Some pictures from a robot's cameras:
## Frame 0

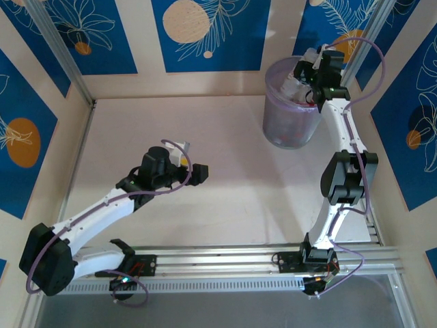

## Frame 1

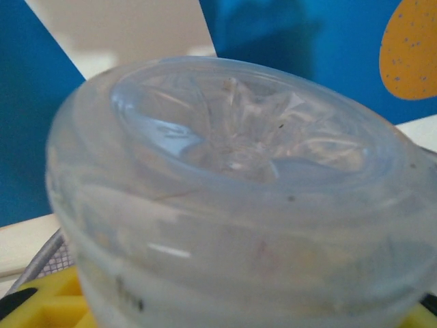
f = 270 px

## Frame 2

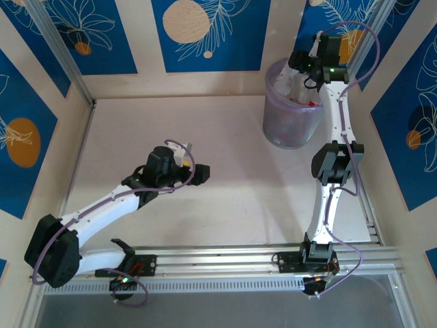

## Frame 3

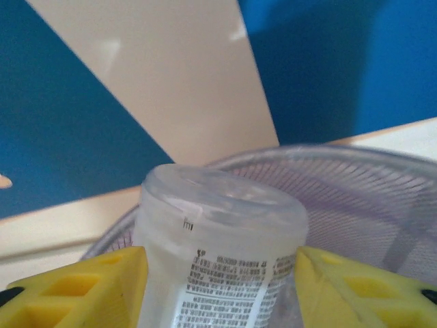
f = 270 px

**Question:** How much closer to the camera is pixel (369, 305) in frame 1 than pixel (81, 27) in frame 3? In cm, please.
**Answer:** 12.2 cm

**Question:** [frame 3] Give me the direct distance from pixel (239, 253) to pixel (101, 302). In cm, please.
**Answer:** 4.4 cm

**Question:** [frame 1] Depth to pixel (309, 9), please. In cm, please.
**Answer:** 21.6 cm

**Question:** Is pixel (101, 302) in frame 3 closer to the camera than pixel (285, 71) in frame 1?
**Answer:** yes

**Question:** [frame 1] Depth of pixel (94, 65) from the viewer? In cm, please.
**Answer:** 23.9 cm

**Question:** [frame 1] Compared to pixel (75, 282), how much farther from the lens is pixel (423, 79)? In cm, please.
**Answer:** 20.5 cm

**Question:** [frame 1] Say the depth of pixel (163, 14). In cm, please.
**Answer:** 21.2 cm

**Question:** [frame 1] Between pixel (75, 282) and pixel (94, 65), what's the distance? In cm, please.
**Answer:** 22.1 cm

